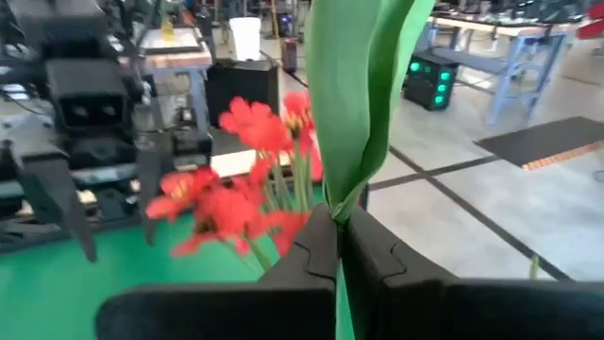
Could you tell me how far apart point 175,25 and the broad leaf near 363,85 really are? I'd say 8.4 feet.
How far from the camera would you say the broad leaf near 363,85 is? The depth is 0.3 feet.
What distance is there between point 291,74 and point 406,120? Around 6.1 feet.
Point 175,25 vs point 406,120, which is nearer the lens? Closer: point 175,25
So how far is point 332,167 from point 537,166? About 8.9 feet.
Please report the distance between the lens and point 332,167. 0.3 feet or so.
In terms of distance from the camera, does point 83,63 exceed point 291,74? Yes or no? no
